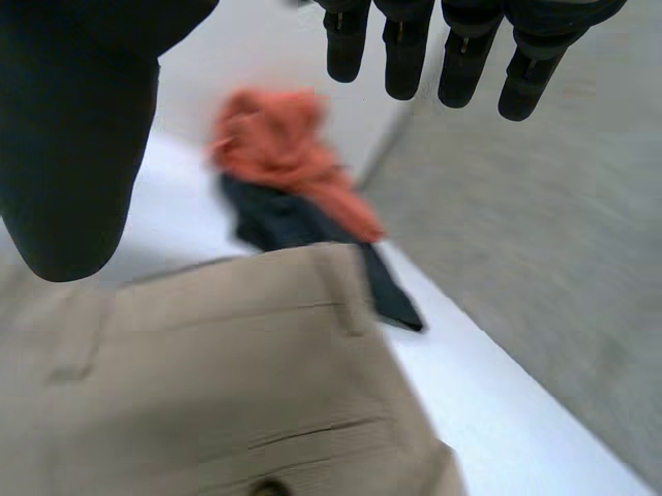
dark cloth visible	true
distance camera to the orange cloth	643 mm
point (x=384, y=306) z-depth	490 mm
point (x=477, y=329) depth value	691 mm
